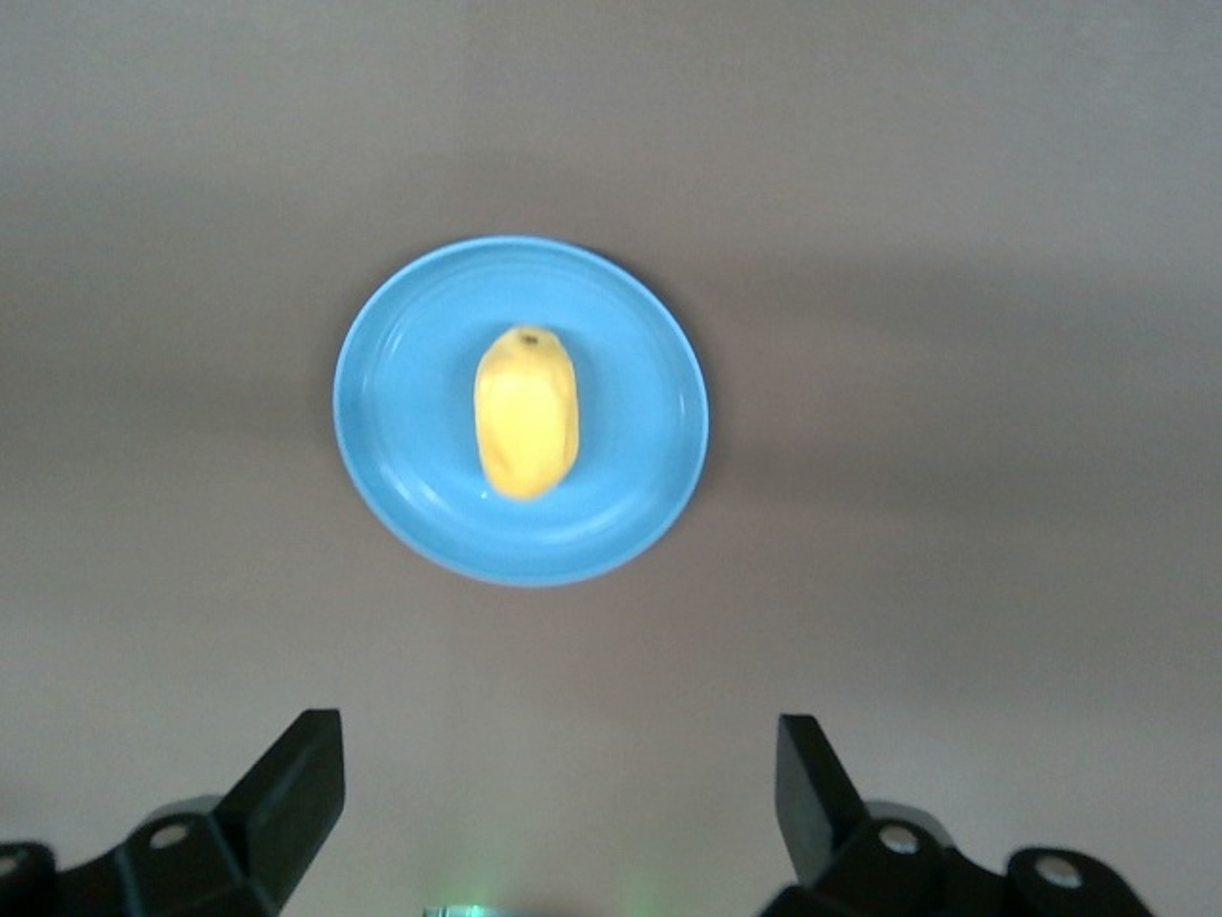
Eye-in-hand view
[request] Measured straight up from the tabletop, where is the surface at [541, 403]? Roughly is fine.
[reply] About 6 cm
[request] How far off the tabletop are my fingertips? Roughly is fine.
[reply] About 26 cm
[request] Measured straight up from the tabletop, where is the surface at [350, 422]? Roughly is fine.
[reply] About 2 cm
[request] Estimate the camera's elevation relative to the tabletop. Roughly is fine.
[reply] About 38 cm
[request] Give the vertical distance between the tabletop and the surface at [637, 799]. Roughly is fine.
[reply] About 0 cm
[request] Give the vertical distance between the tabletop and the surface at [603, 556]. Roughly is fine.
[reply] About 2 cm
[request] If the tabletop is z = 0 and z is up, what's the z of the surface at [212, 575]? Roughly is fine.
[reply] About 0 cm
